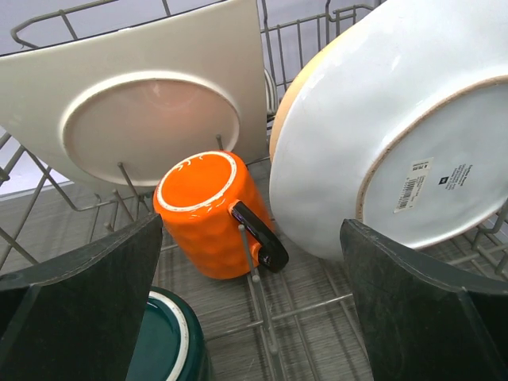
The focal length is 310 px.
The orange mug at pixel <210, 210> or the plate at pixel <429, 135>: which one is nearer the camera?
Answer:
The plate.
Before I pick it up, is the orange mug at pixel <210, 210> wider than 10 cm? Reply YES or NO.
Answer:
NO.
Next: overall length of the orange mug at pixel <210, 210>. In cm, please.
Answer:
11.4 cm.
